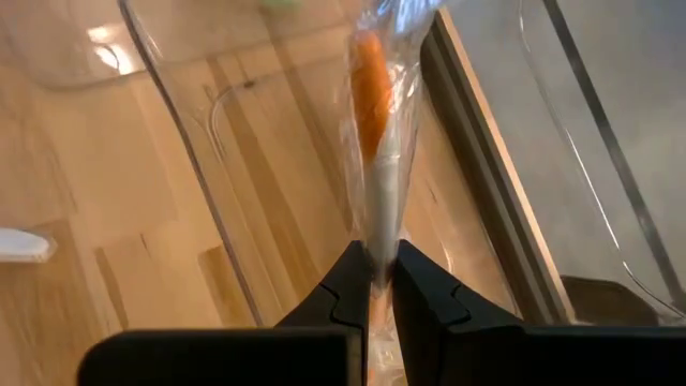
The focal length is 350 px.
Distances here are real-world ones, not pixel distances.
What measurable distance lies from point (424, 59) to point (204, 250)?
191mm

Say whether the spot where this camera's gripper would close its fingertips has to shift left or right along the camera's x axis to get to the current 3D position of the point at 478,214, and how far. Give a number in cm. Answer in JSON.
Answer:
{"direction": "right", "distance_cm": 7.8}

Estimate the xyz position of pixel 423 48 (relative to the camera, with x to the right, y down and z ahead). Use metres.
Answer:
(0.052, -0.101, 0.244)

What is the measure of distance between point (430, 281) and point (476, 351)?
0.029 metres

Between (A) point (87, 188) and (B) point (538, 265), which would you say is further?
(B) point (538, 265)

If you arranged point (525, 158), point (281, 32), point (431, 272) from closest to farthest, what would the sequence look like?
point (431, 272) < point (281, 32) < point (525, 158)

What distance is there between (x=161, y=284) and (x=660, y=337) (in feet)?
0.667

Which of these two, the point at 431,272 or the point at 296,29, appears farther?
the point at 296,29

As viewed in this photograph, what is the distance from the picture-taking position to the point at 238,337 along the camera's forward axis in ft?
0.113

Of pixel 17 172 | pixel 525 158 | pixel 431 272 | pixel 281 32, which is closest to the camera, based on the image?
pixel 431 272

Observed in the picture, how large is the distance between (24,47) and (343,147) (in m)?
0.183

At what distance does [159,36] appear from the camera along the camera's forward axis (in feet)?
0.677

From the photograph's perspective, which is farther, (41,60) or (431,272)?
(41,60)

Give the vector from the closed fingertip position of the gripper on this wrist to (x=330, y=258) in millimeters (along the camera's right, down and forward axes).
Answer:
(-22, 22, 101)

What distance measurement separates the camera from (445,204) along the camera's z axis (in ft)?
0.769

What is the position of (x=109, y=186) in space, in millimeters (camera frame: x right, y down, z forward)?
(-130, -4, 186)

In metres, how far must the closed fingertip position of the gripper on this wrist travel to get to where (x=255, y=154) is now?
0.128

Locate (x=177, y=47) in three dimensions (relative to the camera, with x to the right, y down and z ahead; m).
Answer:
(-0.104, -0.088, 0.208)

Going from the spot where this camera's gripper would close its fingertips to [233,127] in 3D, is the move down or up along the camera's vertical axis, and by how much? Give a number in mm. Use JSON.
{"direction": "up", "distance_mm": 58}

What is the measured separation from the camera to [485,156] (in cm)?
23.9

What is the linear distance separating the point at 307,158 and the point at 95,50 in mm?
134

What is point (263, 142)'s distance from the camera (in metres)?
0.212

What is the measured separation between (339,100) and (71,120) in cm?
15.2

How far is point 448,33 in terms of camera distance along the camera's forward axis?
23.9 centimetres

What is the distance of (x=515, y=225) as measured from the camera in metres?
0.236

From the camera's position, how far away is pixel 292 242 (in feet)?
0.677

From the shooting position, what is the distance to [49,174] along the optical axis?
180mm
